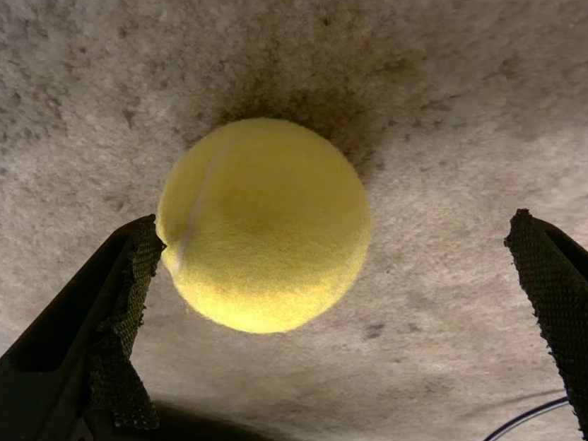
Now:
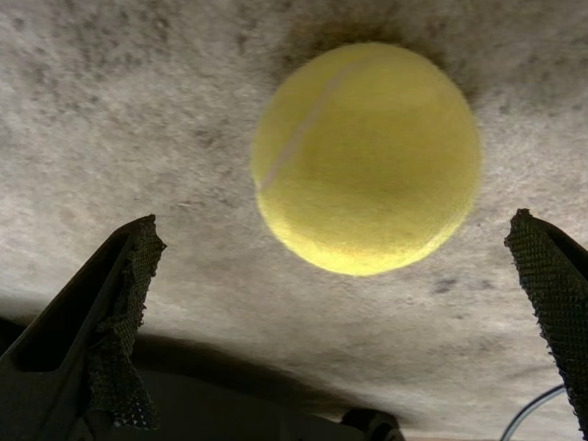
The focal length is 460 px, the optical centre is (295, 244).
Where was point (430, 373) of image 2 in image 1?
[385, 418]
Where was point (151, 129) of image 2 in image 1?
[62, 196]
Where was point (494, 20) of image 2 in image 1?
[348, 91]
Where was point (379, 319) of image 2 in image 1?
[321, 367]
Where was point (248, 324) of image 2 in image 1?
[195, 380]
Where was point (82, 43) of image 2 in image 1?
out of view
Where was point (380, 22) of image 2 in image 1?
[249, 96]
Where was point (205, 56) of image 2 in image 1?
[99, 129]
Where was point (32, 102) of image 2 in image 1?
out of view
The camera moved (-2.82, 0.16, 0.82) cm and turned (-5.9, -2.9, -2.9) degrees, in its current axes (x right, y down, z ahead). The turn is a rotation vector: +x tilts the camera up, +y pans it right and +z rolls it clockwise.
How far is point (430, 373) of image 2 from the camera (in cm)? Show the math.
Match in image 1: (385, 418)
Lens distortion: small
Corrected for the turn = (385, 418) rotated by (5.9, 2.9, 2.9) degrees = (398, 372)
Disparity in x = 398 - 430 = -32 px
Pixels from centre = 398 - 295 = 103 px
Depth = (focal length * move right - pixels from centre * move ahead) / disparity = (460 * (-2.82) - 103 * 0.82) / (-32) = (-1297.2 - 84.46) / (-32) = -1381.66 / (-32) = 43.2 cm
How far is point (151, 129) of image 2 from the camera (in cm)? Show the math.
Match in image 1: (62, 196)
Lens distortion: small
Corrected for the turn = (62, 196) rotated by (5.9, 2.9, 2.9) degrees = (91, 138)
Disparity in x = 91 - 151 = -60 px
Pixels from centre = 91 - 295 = -204 px
Depth = (focal length * move right - pixels from centre * move ahead) / disparity = (460 * (-2.82) - (-204) * 0.82) / (-60) = (-1297.2 - (-167.28)) / (-60) = -1129.92 / (-60) = 18.8 cm
